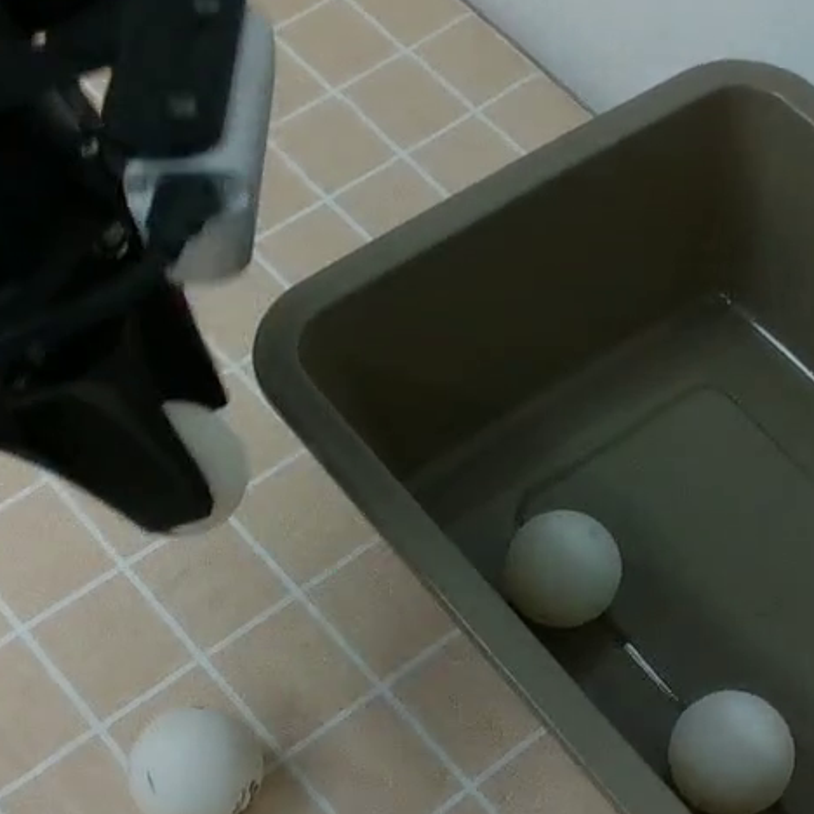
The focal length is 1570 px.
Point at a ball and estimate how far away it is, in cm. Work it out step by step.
Location: (726, 745)
Edges: (668, 753), (793, 753)
Size in pixels = 793 − 668 = 125 px
True size ≈ 3.9 cm
Depth = focal length × true size / size in pixels = 1570 × 3.9 / 125 = 49.0 cm
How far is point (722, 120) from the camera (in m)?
0.57
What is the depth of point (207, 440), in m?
0.41
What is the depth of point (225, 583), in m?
0.55
